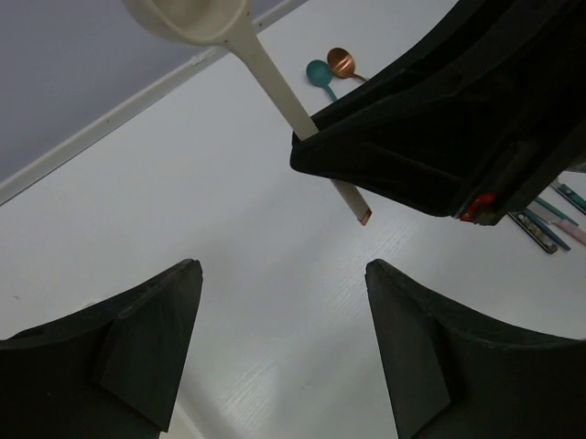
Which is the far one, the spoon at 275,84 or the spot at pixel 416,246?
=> The spot at pixel 416,246 sits farther back.
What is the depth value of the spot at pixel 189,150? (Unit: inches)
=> Looks like 20.6 inches.
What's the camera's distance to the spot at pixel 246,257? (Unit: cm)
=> I'd say 45.1 centimeters.
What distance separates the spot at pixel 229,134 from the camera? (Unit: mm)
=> That's 534 millimeters.
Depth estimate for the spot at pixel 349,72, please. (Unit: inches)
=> It's about 22.7 inches away.
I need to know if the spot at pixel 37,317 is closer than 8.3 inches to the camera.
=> No.
